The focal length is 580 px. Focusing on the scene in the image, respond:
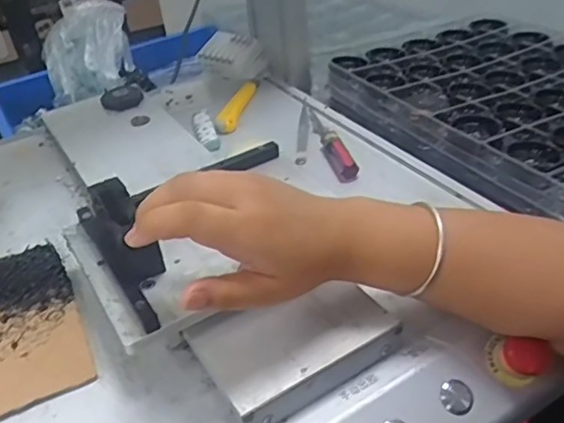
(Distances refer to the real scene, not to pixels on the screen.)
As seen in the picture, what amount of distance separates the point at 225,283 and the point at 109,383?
0.12 m

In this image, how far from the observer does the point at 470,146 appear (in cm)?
51.1

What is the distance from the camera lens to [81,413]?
1.196ft

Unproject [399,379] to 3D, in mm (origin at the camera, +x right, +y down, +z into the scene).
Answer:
(76, 108, 371)

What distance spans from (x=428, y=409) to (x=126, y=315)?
0.20 metres

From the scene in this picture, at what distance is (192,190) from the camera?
0.32m

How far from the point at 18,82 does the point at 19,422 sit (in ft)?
2.39

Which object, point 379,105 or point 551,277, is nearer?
point 551,277

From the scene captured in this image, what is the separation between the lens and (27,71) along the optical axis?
960 millimetres

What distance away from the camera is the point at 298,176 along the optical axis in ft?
1.62

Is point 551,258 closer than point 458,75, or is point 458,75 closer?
point 551,258

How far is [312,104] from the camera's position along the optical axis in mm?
649

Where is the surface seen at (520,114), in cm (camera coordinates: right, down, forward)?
(22.8, -9.3, 55.2)

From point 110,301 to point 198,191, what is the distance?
0.396 feet

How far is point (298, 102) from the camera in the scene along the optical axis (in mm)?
663

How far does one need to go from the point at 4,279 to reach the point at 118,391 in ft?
0.49

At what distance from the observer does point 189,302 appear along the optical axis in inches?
12.28

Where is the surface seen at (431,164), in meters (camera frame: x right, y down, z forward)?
(0.141, -0.045, 0.540)

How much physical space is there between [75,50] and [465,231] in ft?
2.29

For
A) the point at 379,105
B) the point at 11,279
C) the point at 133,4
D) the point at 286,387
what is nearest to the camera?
the point at 286,387

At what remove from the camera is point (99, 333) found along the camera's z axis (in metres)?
0.42

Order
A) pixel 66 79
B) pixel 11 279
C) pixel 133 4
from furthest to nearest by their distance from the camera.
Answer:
pixel 133 4 > pixel 66 79 > pixel 11 279

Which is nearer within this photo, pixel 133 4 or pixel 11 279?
pixel 11 279
